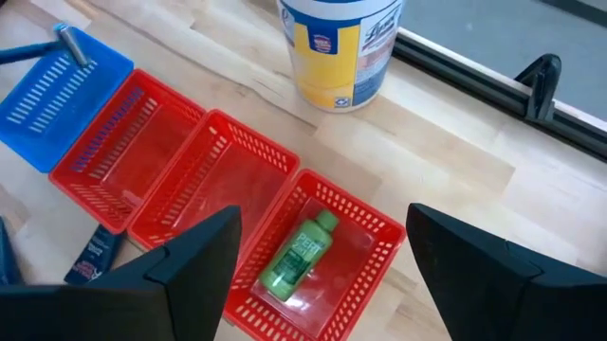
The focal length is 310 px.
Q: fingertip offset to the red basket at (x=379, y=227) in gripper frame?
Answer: 6.6 centimeters right / 10.4 centimeters down / 16.9 centimeters forward.
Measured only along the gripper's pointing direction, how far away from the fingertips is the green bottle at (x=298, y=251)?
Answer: Approximately 16.3 centimeters.
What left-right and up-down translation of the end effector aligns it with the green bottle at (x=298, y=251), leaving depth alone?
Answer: 1.4 centimeters left / 12.7 centimeters down.
